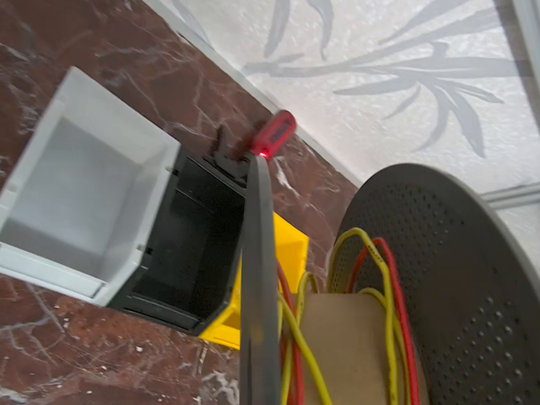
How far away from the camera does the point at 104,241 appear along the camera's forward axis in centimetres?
39.9

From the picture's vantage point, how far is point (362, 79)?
630 mm

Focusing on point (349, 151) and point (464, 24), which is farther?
point (349, 151)

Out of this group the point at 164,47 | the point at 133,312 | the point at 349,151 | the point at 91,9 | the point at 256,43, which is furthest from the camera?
the point at 349,151

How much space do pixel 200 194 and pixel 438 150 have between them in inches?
21.12

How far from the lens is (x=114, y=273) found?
0.35 metres

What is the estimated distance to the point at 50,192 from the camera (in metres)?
0.37

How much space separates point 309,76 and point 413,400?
57.8 centimetres

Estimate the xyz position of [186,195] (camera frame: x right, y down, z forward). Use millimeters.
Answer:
(-116, -6, 489)

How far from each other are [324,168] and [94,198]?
478 mm

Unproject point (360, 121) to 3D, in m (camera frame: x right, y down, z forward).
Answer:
(0.178, -0.146, 0.717)

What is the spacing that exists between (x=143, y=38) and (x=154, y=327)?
0.36m

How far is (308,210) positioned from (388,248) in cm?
51.9

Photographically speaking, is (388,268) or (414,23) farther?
(414,23)

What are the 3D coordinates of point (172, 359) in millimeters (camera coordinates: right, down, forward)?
(-124, 189, 428)

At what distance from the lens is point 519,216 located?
0.81 meters

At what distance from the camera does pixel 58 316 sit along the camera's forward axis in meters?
0.35

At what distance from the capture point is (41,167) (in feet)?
1.22

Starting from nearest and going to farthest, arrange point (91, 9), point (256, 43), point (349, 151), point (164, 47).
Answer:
point (91, 9)
point (164, 47)
point (256, 43)
point (349, 151)

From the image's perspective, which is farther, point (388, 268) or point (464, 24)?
point (464, 24)

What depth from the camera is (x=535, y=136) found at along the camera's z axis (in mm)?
679

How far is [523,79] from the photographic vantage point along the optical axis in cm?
57.8

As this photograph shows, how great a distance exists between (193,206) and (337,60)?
12.99 inches
